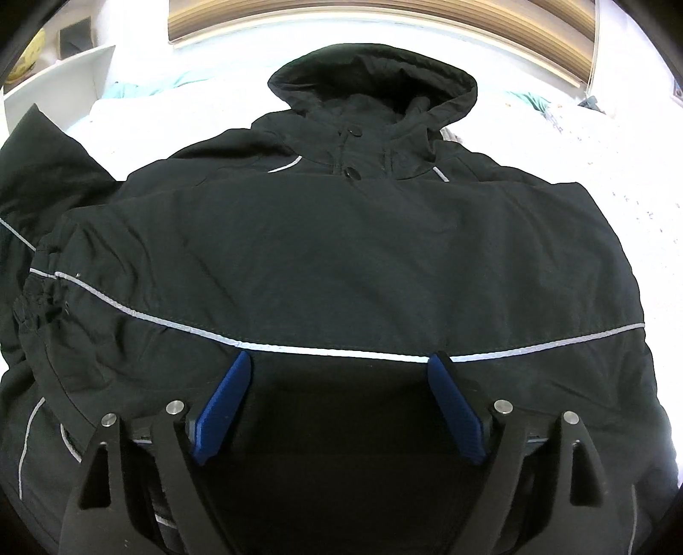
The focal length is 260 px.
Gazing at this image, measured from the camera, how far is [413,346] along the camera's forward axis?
0.115 metres

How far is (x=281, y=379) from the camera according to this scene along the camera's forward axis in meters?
0.111

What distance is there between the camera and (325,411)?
104mm

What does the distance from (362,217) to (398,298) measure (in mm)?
53

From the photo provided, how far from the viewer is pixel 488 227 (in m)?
0.140

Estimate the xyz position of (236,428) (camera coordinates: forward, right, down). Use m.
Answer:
(0.092, -0.042, 0.058)

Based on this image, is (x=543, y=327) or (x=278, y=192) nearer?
(x=543, y=327)

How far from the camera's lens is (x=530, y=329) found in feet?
0.371

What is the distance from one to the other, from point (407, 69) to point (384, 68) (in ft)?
0.095

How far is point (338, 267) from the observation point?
5.31 inches

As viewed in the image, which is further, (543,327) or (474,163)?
(474,163)

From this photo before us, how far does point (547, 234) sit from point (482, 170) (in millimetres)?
84

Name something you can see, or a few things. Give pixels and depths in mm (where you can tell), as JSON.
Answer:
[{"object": "black hooded jacket", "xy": [341, 256], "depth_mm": 136}, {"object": "wooden slatted headboard", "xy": [384, 4]}, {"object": "white shelf", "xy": [64, 81]}]

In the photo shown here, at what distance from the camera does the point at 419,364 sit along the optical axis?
0.112 m

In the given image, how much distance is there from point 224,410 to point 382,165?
190 millimetres

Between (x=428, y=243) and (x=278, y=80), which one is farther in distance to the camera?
(x=278, y=80)

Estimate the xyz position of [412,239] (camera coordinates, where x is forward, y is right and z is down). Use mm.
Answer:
(141, 40, -27)

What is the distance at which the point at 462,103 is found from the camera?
8.26 inches
